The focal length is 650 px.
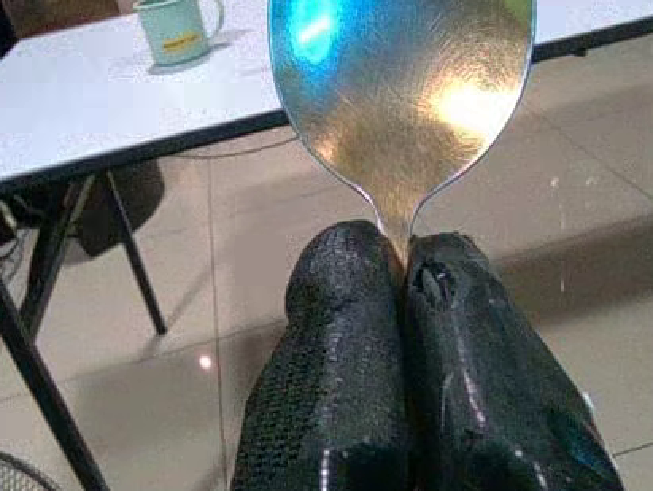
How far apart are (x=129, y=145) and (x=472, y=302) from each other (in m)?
0.555

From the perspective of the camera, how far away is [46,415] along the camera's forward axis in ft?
2.573

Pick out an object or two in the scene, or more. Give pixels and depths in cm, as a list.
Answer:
- spoon (401,5): 10.5 cm

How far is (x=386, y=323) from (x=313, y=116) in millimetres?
45

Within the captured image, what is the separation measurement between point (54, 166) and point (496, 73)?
0.555 meters

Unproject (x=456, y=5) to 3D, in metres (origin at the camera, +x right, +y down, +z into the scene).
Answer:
(0.021, -0.039, 0.103)

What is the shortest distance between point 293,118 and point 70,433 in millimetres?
790

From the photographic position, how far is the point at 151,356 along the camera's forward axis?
51.96 inches

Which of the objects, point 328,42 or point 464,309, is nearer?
point 464,309

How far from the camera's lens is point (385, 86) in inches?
4.21

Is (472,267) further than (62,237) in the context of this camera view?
No

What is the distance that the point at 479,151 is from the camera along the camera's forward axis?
0.103 metres

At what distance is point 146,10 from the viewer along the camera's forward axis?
0.752m

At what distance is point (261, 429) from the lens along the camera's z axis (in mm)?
65

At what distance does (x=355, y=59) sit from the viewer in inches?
4.24

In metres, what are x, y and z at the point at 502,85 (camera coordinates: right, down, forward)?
(0.029, -0.026, 0.103)

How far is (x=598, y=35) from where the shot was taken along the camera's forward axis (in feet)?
1.969

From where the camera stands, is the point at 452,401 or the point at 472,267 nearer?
the point at 452,401
